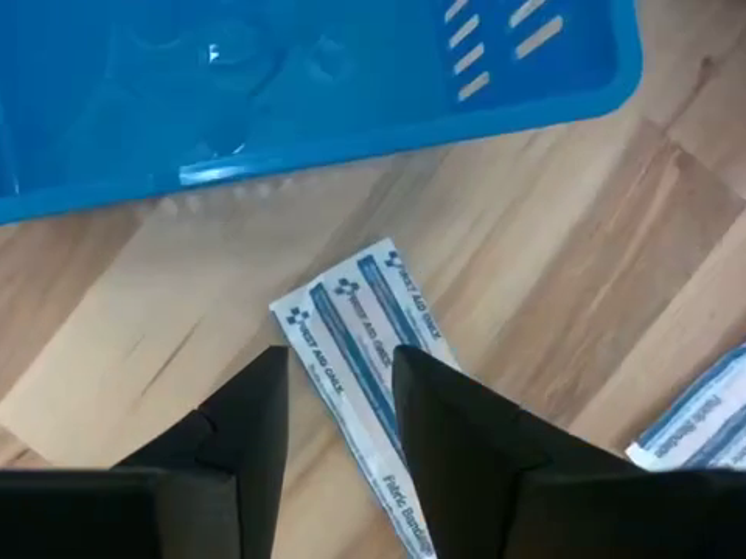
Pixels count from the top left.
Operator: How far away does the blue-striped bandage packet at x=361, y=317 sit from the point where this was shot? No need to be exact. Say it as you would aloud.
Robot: Six inches
